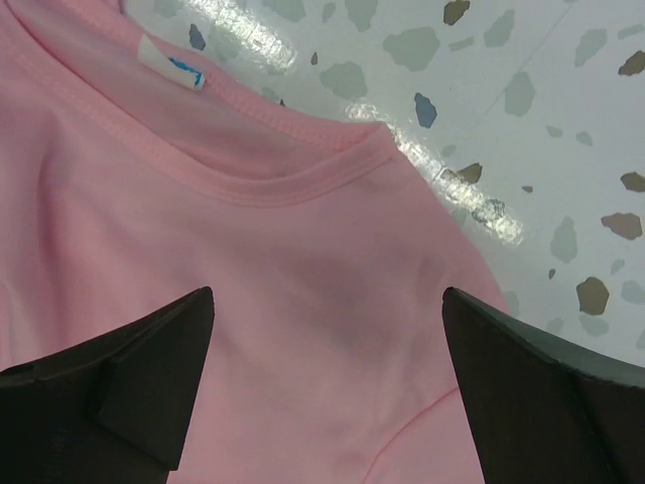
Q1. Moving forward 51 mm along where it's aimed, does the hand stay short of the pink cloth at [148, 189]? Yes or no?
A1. yes

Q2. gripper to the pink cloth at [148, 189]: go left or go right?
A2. The pink cloth at [148, 189]? left.

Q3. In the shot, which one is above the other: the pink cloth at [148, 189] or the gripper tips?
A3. In the shot, the pink cloth at [148, 189] is above the gripper tips.

